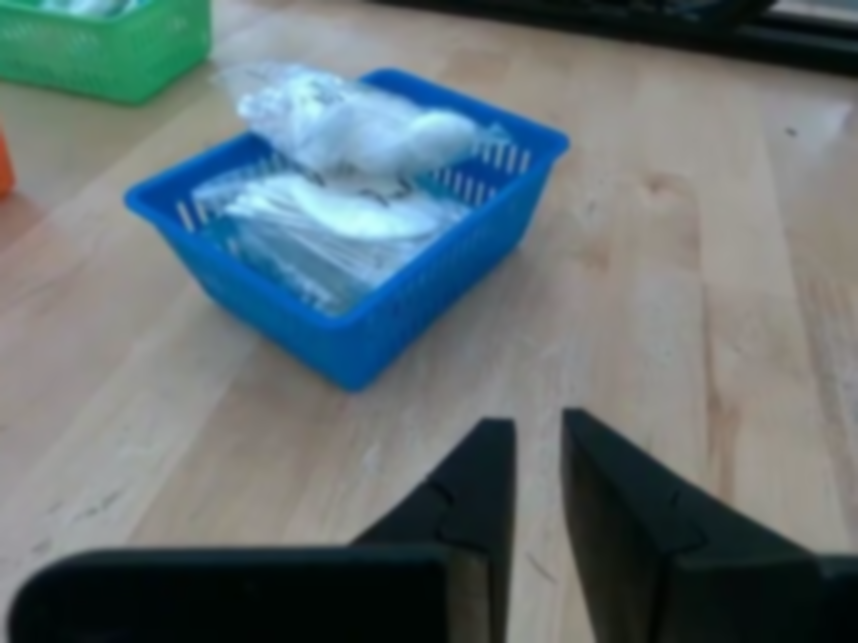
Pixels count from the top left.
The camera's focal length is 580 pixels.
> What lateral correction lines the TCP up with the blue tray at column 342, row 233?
0.061 m left.
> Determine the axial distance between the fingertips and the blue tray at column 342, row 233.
0.114 m.
